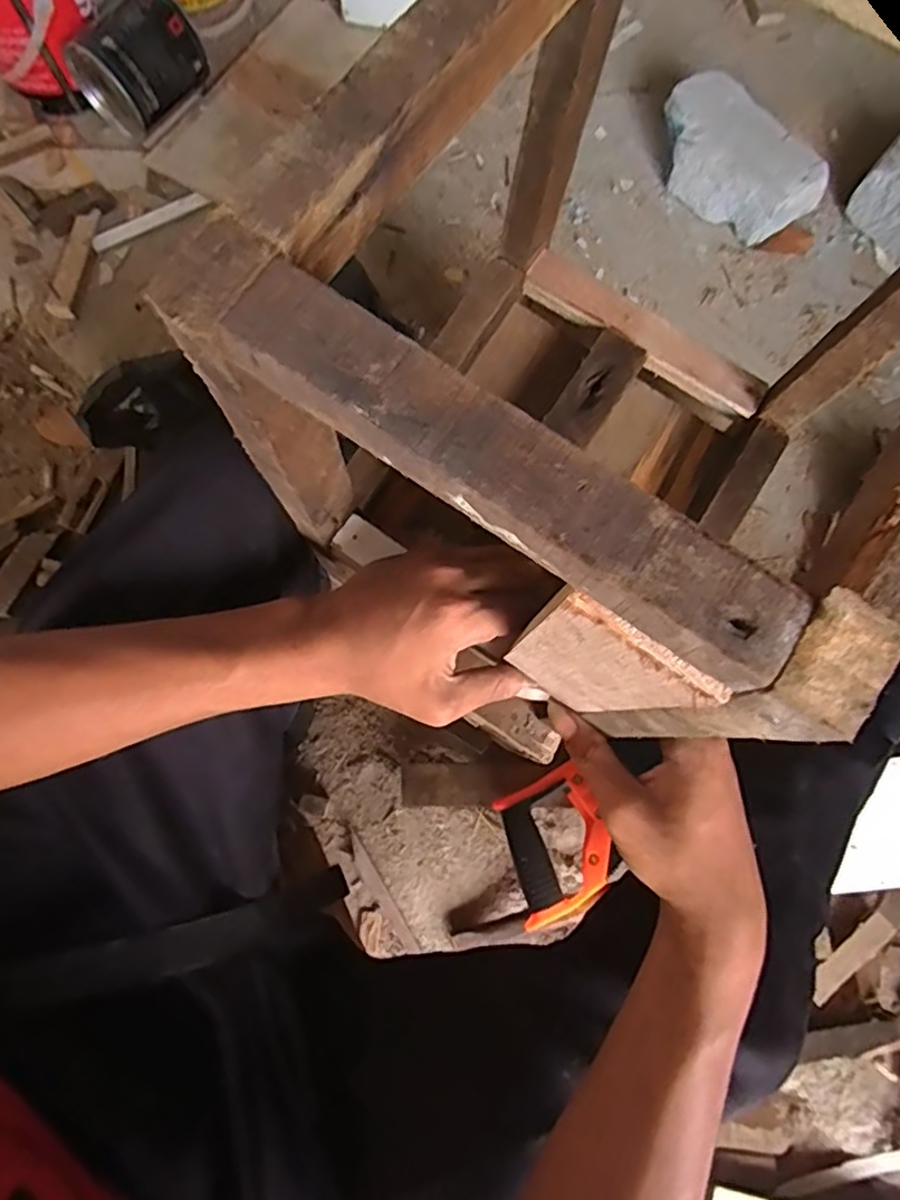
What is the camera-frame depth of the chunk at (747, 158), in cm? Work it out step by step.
Opposite edges: (674, 88), (813, 211)
Physical span across the line of sight ≈ 23.2 cm
Span in pixels = √((813 − 674)² + (211 − 88)²) = 186 px
Focal length ≈ 650 px
Distance from the camera = focal length × physical span ÷ span in pixels = 650 × 23.2 ÷ 186 = 81.1 cm
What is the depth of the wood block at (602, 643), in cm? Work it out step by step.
Opposite edges: (557, 593), (726, 703)
Physical span across the line of sight ≈ 8.1 cm
Span in pixels = √((726 − 557)² + (703 − 593)²) = 202 px
Distance from the camera = focal length × physical span ÷ span in pixels = 650 × 8.1 ÷ 202 = 26.1 cm
